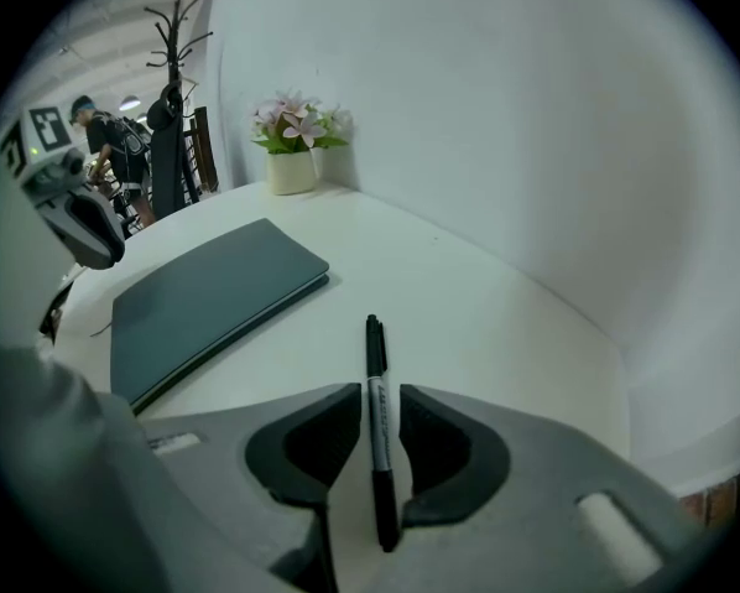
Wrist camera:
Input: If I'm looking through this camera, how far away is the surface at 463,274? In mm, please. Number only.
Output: 214
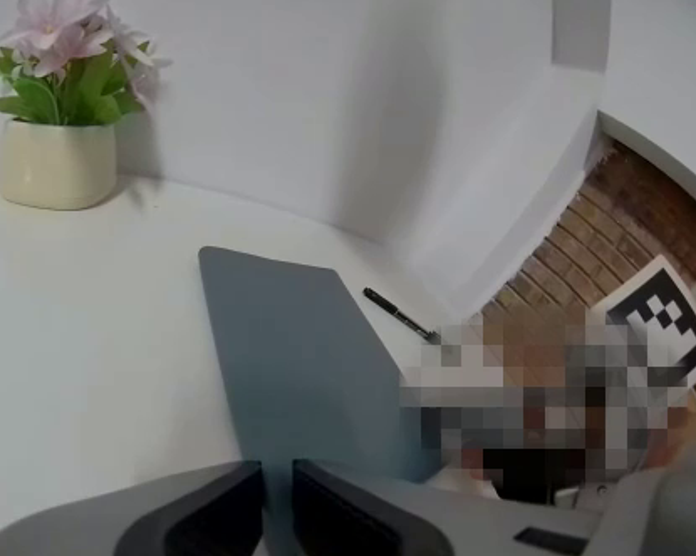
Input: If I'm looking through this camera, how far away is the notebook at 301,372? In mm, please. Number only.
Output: 149
